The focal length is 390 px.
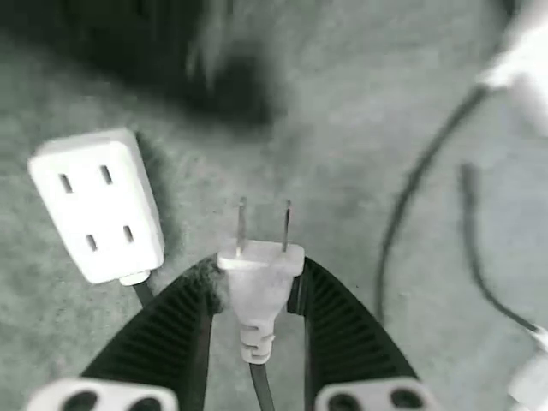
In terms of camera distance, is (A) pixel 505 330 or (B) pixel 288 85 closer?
(B) pixel 288 85

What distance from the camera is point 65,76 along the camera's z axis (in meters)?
0.13

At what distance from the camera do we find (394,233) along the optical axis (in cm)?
18.6

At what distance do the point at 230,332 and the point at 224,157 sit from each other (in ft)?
0.28

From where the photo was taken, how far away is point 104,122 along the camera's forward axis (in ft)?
0.44

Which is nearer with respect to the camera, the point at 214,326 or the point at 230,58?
the point at 230,58

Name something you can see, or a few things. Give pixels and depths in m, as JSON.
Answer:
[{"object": "white outlet block", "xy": [96, 205], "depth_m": 0.125}, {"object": "white two-prong plug", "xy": [259, 272], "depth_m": 0.116}, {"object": "grey carpet", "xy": [360, 103], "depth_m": 0.156}]

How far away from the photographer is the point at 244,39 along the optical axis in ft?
0.45

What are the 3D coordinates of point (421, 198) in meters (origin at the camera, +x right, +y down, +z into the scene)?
(0.066, -0.004, 0.183)

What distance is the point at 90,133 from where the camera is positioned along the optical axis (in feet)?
0.44

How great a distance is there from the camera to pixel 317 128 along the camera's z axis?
0.15 m

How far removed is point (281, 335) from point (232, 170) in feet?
0.29

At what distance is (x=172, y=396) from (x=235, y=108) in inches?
4.02

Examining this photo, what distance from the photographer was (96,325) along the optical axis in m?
0.16

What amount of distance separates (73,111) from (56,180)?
0.087 feet

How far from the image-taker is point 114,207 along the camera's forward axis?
12.7 centimetres

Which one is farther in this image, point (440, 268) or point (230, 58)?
point (440, 268)

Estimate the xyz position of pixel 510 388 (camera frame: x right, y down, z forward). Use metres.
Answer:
(0.152, 0.122, 0.257)
